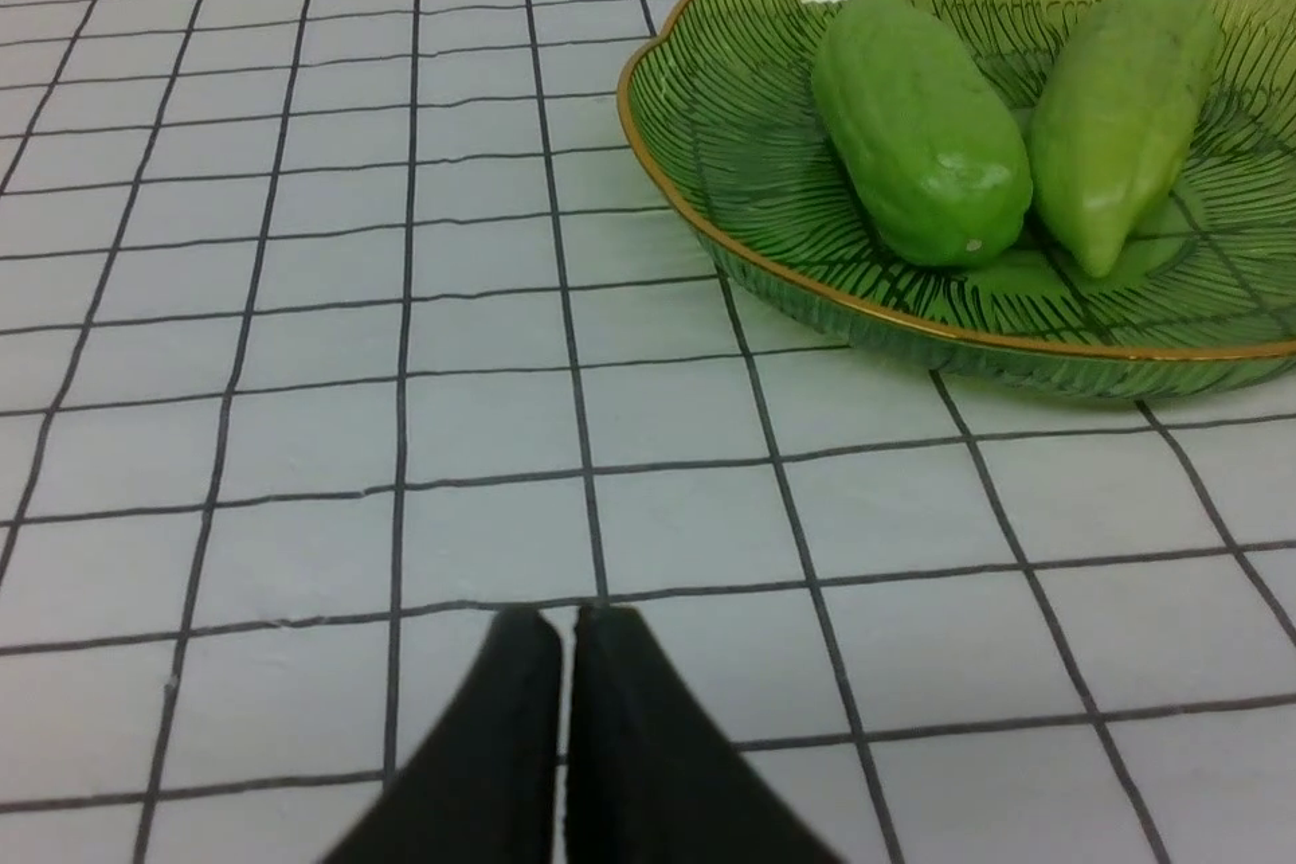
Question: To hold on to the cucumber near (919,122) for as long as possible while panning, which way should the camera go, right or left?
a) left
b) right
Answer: b) right

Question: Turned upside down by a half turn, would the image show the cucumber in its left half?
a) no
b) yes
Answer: b) yes

